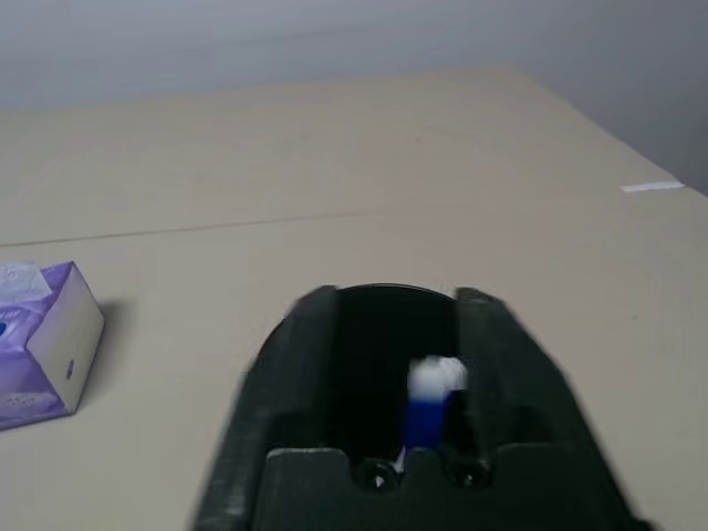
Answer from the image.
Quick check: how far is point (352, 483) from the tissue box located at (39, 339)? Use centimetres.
Around 27.4 centimetres, point to point.

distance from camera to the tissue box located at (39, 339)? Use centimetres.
It's roughly 26.0 centimetres from the lens.

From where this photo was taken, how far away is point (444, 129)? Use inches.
Somewhere near 24.8 inches.

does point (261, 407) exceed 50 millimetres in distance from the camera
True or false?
true

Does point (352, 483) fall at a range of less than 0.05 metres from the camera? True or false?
false

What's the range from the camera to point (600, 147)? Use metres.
About 0.537 metres from the camera.

